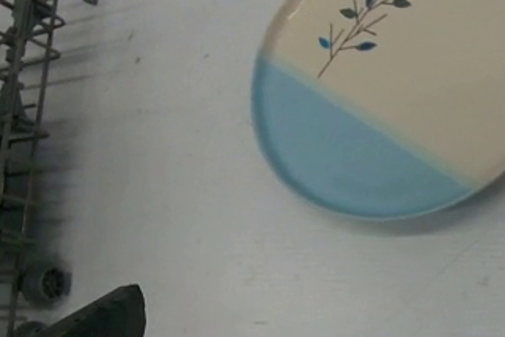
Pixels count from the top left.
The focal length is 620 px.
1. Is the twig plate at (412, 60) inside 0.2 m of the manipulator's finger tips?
Nope.
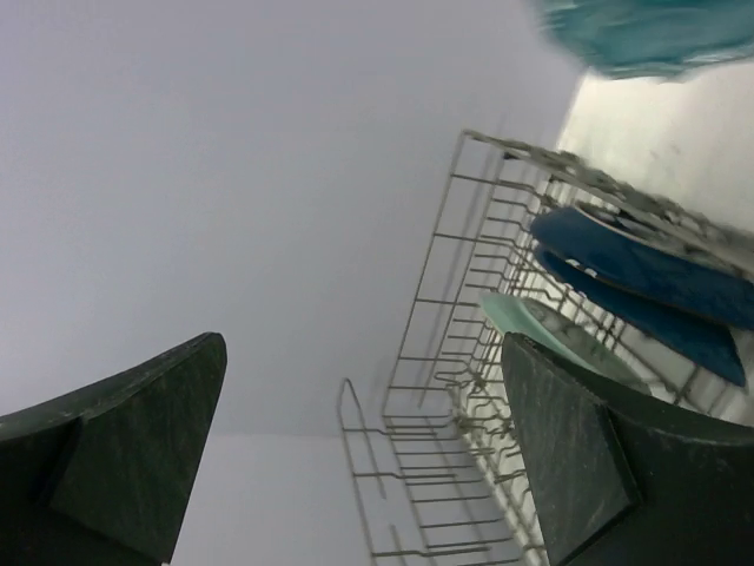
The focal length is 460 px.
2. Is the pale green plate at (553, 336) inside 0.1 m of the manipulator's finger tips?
Nope.
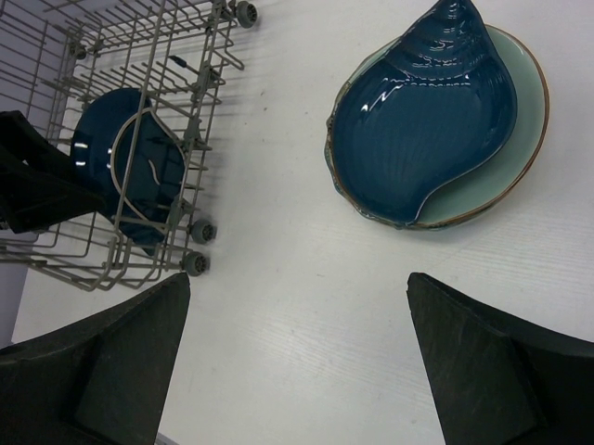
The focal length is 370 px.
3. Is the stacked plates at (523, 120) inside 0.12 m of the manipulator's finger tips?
Nope.
